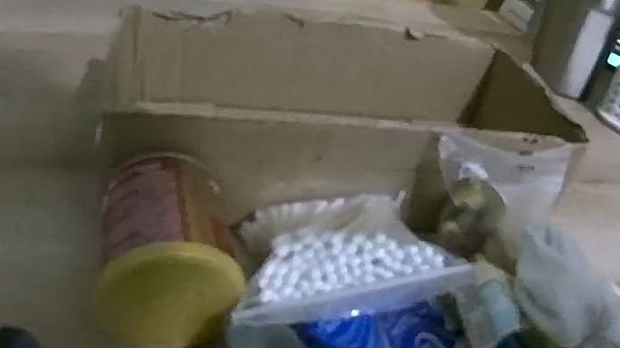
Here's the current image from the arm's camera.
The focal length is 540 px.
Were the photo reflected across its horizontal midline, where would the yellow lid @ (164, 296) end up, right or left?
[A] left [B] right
A
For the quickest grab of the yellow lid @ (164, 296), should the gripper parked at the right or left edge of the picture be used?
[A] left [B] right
A
